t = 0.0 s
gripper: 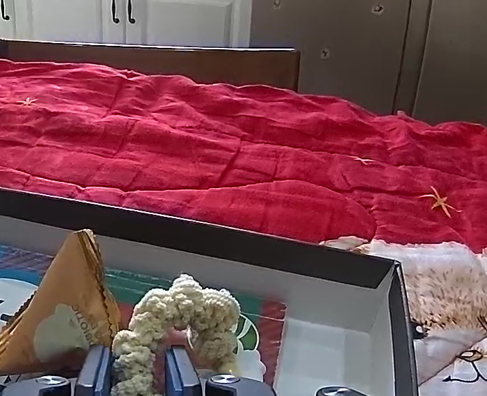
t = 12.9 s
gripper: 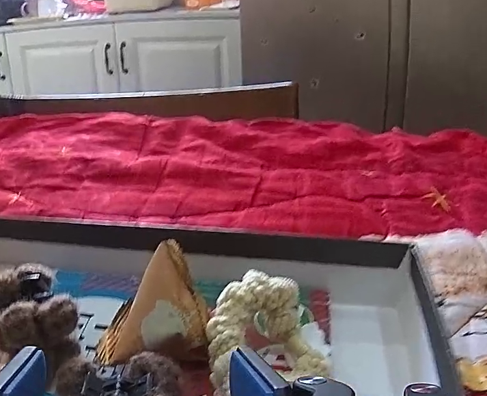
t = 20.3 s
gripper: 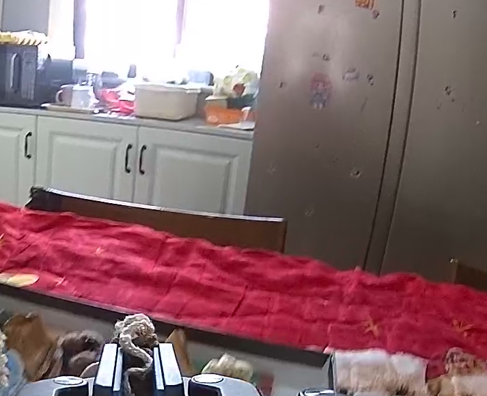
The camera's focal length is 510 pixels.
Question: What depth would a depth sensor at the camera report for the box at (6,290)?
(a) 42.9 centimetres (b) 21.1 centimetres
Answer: (a) 42.9 centimetres

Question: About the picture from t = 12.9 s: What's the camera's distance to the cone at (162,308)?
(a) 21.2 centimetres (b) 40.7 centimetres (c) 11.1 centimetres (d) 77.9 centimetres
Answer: (a) 21.2 centimetres

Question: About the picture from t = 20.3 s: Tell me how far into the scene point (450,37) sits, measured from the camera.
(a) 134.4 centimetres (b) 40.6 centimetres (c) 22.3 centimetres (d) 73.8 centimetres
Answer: (a) 134.4 centimetres

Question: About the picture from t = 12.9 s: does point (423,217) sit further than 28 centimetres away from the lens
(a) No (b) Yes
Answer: (b) Yes

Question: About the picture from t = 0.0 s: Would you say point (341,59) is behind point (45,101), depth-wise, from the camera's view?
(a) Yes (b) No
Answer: (a) Yes

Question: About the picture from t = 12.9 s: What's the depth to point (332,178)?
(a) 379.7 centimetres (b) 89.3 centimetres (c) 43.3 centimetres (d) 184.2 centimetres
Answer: (c) 43.3 centimetres

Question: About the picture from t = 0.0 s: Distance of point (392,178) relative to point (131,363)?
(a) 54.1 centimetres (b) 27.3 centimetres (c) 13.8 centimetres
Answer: (b) 27.3 centimetres

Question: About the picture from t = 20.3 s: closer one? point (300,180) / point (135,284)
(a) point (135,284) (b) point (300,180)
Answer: (a) point (135,284)

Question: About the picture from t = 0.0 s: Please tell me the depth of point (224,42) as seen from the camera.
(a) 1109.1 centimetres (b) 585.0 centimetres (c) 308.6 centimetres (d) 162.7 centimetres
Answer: (d) 162.7 centimetres

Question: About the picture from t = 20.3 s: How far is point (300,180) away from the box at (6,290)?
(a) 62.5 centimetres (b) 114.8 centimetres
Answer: (b) 114.8 centimetres

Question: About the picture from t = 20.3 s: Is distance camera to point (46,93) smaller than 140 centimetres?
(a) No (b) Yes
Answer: (a) No

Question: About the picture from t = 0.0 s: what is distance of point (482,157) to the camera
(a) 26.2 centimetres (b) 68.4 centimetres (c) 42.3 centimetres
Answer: (c) 42.3 centimetres

